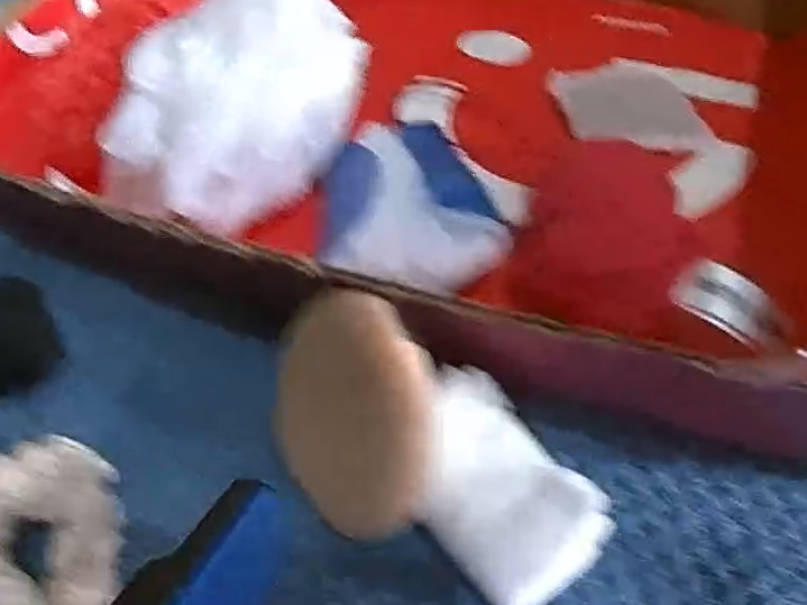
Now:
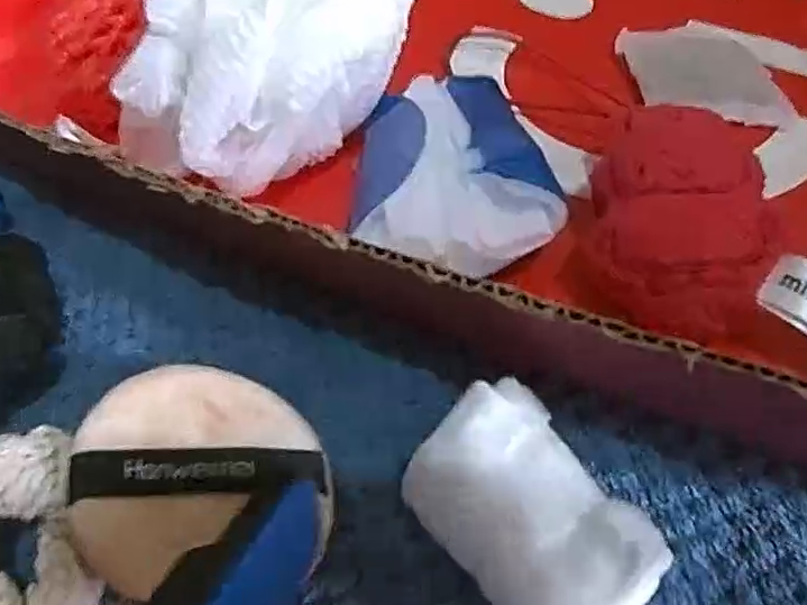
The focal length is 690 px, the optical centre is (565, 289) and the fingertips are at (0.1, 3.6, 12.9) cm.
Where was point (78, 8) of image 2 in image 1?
[56, 68]
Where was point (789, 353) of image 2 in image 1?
[704, 342]
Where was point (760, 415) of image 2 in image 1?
[680, 398]
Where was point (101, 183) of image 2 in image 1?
[93, 229]
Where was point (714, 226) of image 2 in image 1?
[639, 241]
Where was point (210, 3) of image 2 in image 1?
[187, 67]
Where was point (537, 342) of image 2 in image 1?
[486, 348]
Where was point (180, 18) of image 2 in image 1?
[159, 80]
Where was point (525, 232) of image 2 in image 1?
[474, 256]
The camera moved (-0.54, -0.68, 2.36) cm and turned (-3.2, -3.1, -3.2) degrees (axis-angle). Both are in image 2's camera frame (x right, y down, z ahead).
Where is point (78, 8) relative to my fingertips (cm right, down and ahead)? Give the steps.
In image 1: (56, 68)
Lens distortion: too large to triangulate
Estimated depth ≈ 18.1 cm
Right of the camera ≈ -17.0 cm
Down from the camera ≈ -9.8 cm
Offset = (right, down, depth) - fingertips = (-17.0, -9.8, 18.1) - (0.1, 3.6, 12.9) = (-17.1, -13.4, 5.2) cm
If I closed now, would that point be between the fingertips? no
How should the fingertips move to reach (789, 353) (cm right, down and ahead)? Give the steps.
In image 1: (704, 342)
Lens distortion: too large to triangulate
Estimated depth ≈ 14.4 cm
Right of the camera ≈ 4.9 cm
Down from the camera ≈ 1.4 cm
Offset = (right, down, depth) - fingertips = (4.9, 1.4, 14.4) - (0.1, 3.6, 12.9) = (4.8, -2.2, 1.5) cm
If I closed now, would that point be between the fingertips? no
